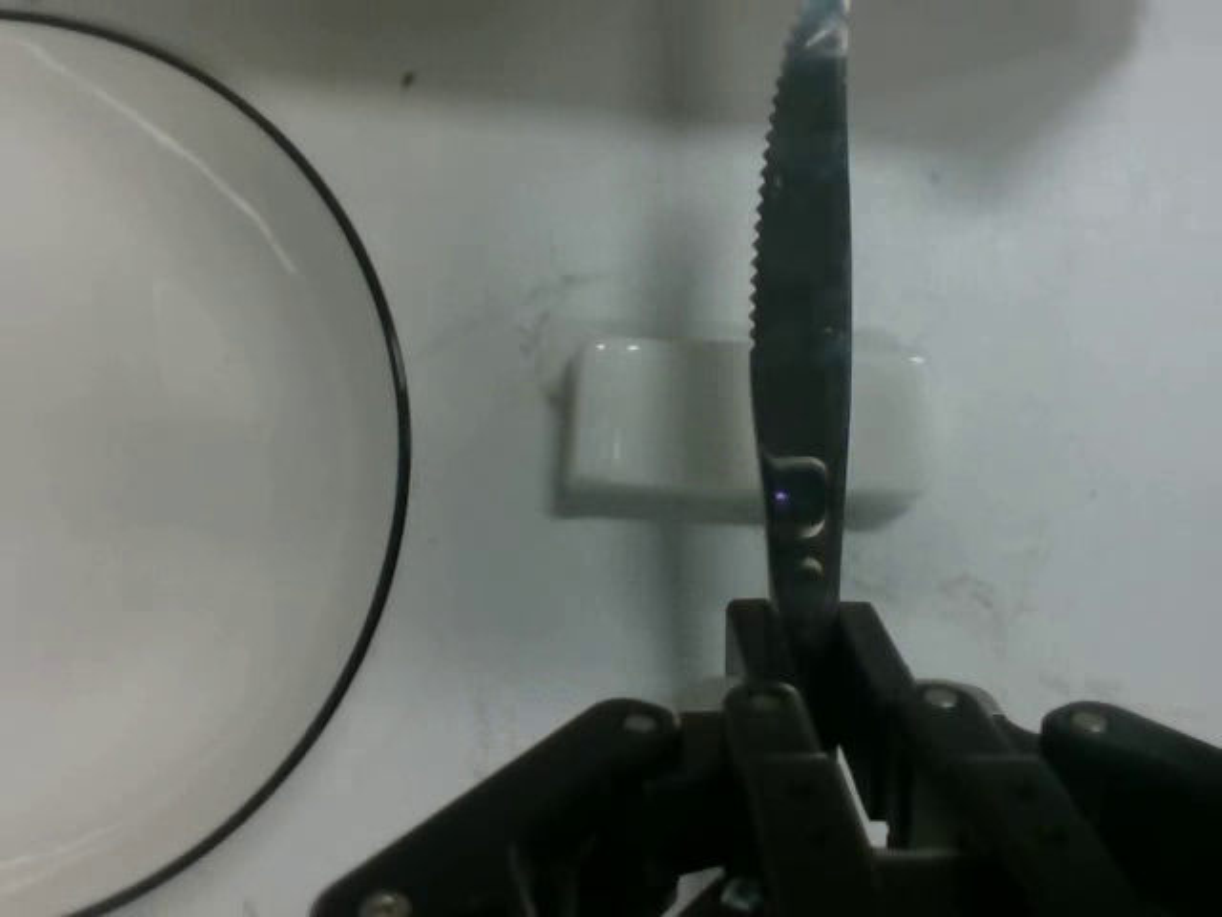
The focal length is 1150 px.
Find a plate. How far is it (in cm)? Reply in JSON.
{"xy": [205, 396], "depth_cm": 24.1}
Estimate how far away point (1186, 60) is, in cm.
25.3
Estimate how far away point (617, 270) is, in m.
0.25
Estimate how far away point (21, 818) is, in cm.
22.7
